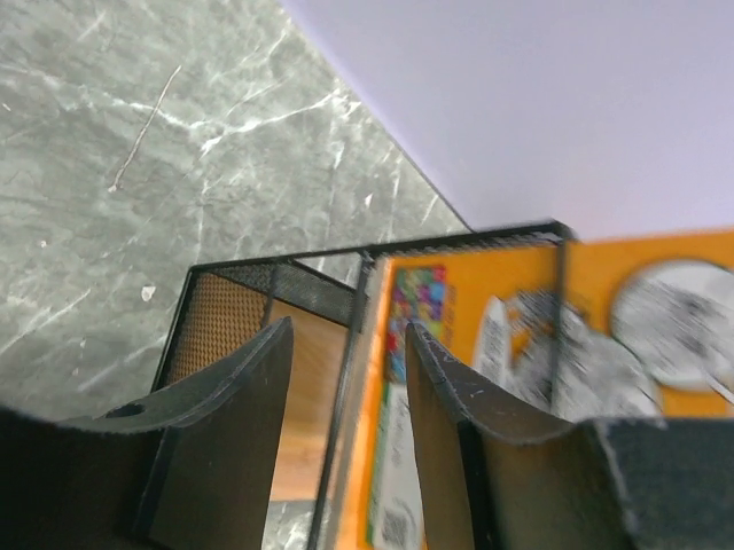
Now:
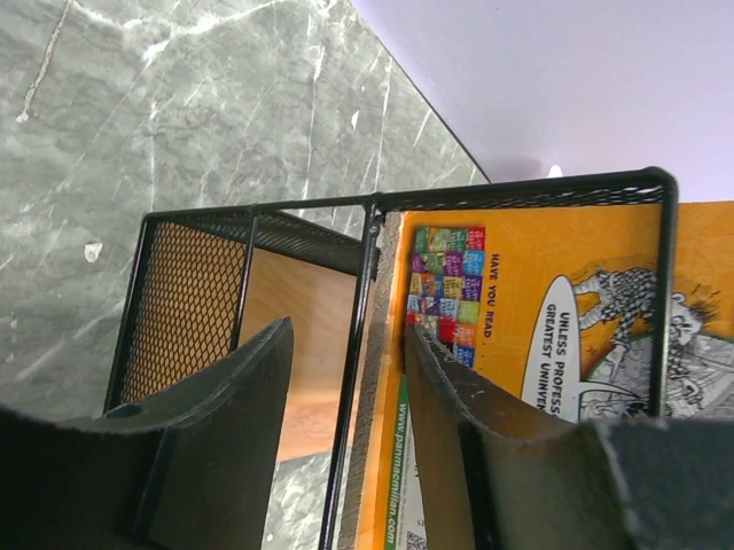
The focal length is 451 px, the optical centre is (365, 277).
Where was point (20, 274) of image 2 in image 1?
[92, 305]
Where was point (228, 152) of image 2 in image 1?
[260, 222]
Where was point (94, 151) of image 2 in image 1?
[158, 215]
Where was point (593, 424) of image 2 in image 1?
on the gripper
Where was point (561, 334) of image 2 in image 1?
[496, 339]
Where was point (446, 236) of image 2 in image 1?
[418, 274]
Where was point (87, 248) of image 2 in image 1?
[144, 289]
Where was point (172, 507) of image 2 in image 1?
on the gripper
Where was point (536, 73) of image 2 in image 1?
[526, 166]
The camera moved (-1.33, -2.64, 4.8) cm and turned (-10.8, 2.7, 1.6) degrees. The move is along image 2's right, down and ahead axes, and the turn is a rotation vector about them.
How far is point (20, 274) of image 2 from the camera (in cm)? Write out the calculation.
Same point in image 1: (92, 305)
Lens distortion: small
Without the rotation = (92, 305) rotated by (10.8, -2.7, -1.6) degrees = (60, 227)
Disparity in y = 227 - 274 = -47 px
Pixels from centre = 227 - 277 = -50 px
Depth = (focal length * move down - pixels from centre * move ahead) / disparity = (451 * (-2.64) - (-50) * 4.8) / (-47) = (-1190.64 - (-240)) / (-47) = -950.64 / (-47) = 20.2 cm
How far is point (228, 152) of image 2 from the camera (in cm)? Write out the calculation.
Same point in image 1: (260, 222)
Lens distortion: small
Without the rotation = (260, 222) rotated by (10.8, -2.7, -1.6) degrees = (230, 135)
Disparity in y = 135 - 152 = -17 px
Pixels from centre = 135 - 277 = -142 px
Depth = (focal length * move down - pixels from centre * move ahead) / disparity = (451 * (-2.64) - (-142) * 4.8) / (-17) = (-1190.64 - (-681.6)) / (-17) = -509.04 / (-17) = 29.9 cm
